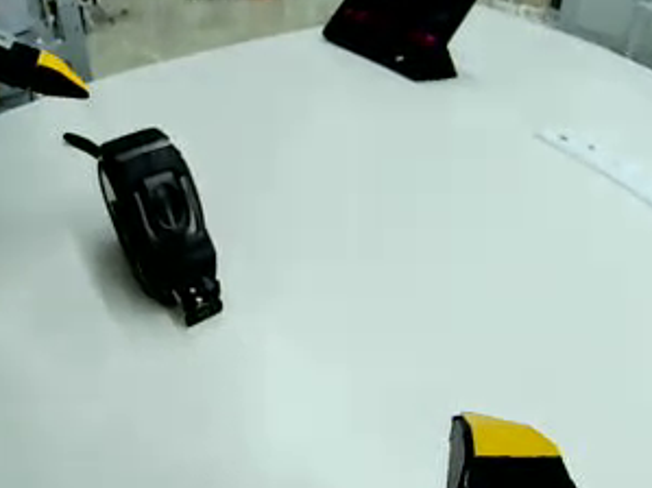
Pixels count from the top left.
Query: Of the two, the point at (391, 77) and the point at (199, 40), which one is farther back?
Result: the point at (199, 40)
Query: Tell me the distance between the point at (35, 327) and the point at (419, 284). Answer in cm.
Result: 23.5 centimetres
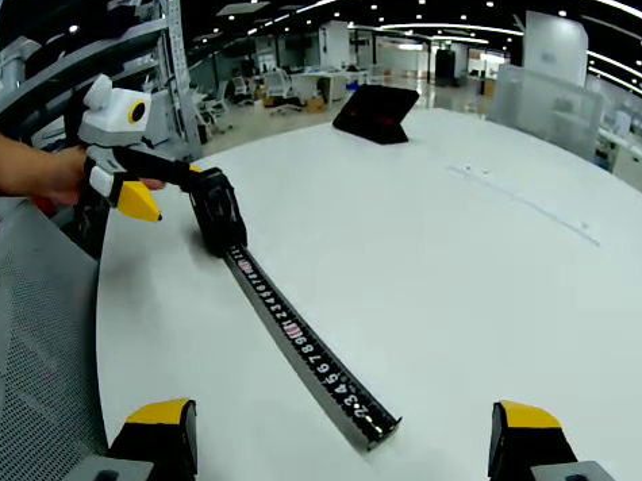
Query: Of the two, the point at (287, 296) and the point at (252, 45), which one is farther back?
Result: the point at (252, 45)
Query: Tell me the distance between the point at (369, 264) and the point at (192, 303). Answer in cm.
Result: 17.6 centimetres
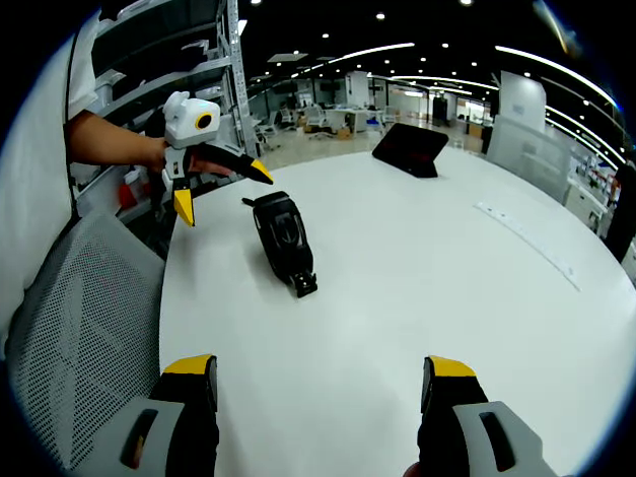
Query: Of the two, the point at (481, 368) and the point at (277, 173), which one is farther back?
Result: the point at (277, 173)
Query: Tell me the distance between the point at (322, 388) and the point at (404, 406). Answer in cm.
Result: 7.0 centimetres
